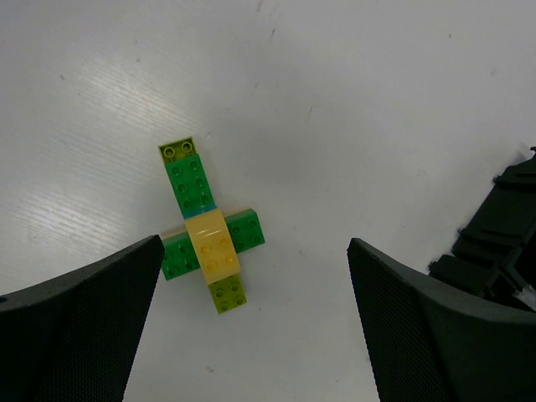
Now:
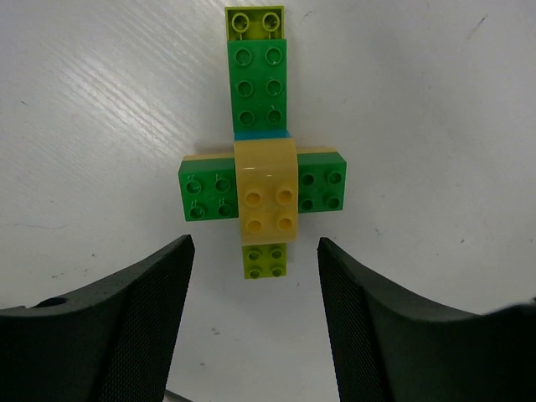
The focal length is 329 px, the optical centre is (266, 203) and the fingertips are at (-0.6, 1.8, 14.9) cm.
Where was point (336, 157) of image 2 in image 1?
[250, 211]
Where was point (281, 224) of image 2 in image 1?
[227, 260]
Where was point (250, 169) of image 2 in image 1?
[198, 233]
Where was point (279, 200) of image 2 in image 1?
[220, 246]
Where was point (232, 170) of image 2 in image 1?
[187, 238]
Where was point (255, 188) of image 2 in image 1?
[204, 243]
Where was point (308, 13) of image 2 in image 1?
[208, 133]
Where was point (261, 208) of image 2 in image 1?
[211, 254]
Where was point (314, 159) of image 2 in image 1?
[236, 216]
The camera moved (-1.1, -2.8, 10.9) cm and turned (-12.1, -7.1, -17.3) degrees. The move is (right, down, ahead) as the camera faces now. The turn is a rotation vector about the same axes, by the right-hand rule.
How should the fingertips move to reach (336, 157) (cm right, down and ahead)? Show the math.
Match in image 1: (250, 211)
Lens distortion: small
Without the rotation = (250, 211) rotated by (12.1, 7.1, 17.3) degrees = (299, 143)
Parallax in x = 299 − 336 = -37 px
Pixels from centre = 299 − 266 = 33 px
Depth = (focal length × move right − pixels from centre × move ahead) ÷ parallax = (329 × (-1.1) − 33 × 10.9) ÷ (-37) = (-361.9 − 359.7) ÷ (-37) = -721.6 ÷ (-37) = 19.5 cm
Right of the camera = (x − centre x) × depth ÷ focal length = (336 − 266) × 19.5 ÷ 329 = 4.1 cm
Down from the camera = (y − centre y) × depth ÷ focal length = (157 − 203) × 19.5 ÷ 329 = -2.7 cm
Offset = (right, down, depth) − fingertips = (4.1, -2.7, 19.5) − (-0.6, 1.8, 14.9) = (4.7, -4.5, 4.6) cm
Between the fingers? no
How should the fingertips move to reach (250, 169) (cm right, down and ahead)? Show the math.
Match in image 1: (198, 233)
Lens distortion: small
Without the rotation = (198, 233) rotated by (12.1, 7.1, 17.3) degrees = (243, 149)
Parallax in y = 149 − 169 = -20 px
Pixels from centre = 149 − 203 = -54 px
Depth = (focal length × move down − pixels from centre × move ahead) ÷ parallax = (329 × (-2.8) − (-54) × 10.9) ÷ (-20) = (-921.2 − (-588.6)) ÷ (-20) = -332.6 ÷ (-20) = 16.6 cm
Right of the camera = (x − centre x) × depth ÷ focal length = (250 − 266) × 16.6 ÷ 329 = -0.8 cm
Down from the camera = (y − centre y) × depth ÷ focal length = (169 − 203) × 16.6 ÷ 329 = -1.7 cm
Offset = (right, down, depth) − fingertips = (-0.8, -1.7, 16.6) − (-0.6, 1.8, 14.9) = (-0.2, -3.5, 1.7) cm
Between the fingers? no
